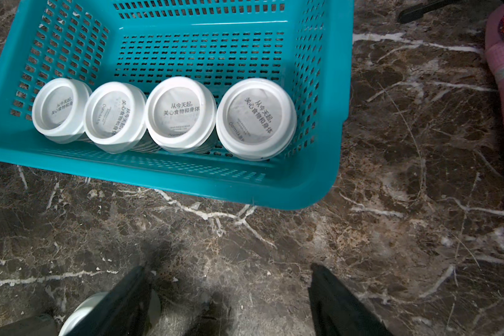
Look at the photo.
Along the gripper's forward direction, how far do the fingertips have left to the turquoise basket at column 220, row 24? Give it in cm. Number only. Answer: 28.5
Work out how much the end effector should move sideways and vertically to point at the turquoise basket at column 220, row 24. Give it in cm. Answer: left by 1.2 / up by 11.0
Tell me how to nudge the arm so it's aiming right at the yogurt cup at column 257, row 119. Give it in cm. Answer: right by 2.7 / up by 2.9
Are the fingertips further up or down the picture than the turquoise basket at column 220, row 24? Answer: down
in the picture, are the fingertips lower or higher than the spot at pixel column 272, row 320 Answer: higher
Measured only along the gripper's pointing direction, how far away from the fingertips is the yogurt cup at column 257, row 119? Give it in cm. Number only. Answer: 12.4
